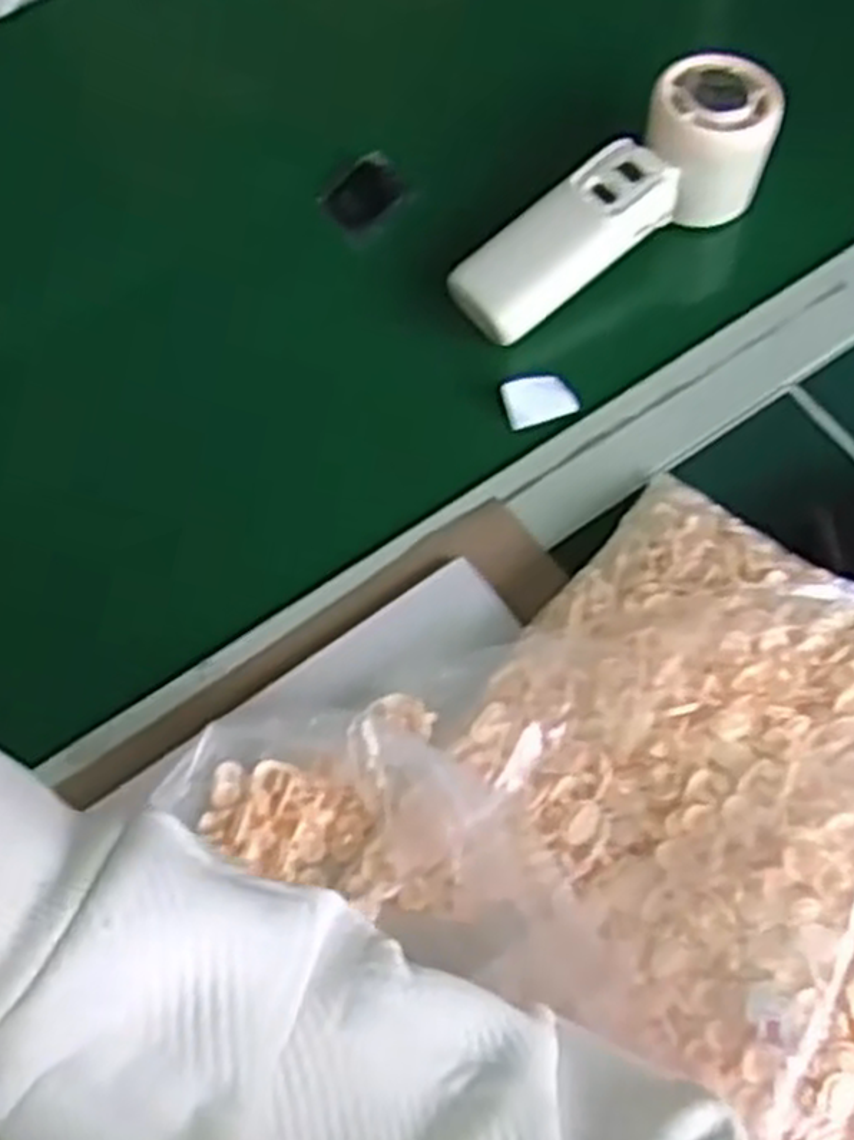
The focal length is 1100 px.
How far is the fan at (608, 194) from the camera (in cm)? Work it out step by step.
Endpoints: (488, 340), (772, 75)
Real size ≈ 17.6 cm
Size in pixels = √((772 − 488)² + (340 − 75)²) = 388 px
Distance = focal length × real size ÷ size in pixels = 1100 × 17.6 ÷ 388 = 49.9 cm
